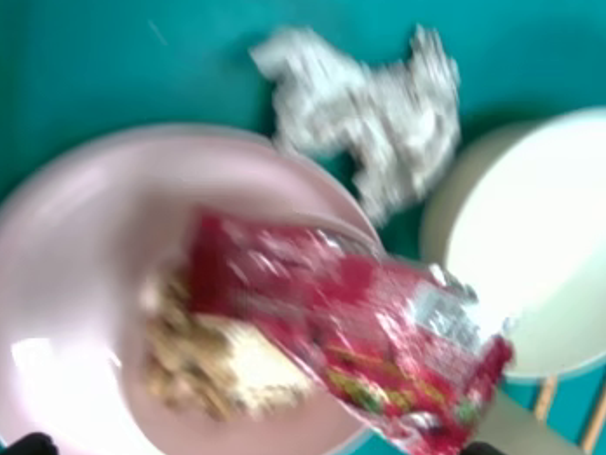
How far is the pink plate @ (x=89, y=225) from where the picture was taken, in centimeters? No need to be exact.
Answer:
23 centimeters
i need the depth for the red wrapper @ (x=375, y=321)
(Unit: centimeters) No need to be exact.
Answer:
22 centimeters
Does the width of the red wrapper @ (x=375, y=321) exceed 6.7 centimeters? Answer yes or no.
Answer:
No
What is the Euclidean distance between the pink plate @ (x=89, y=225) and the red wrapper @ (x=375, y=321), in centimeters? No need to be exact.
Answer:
12 centimeters
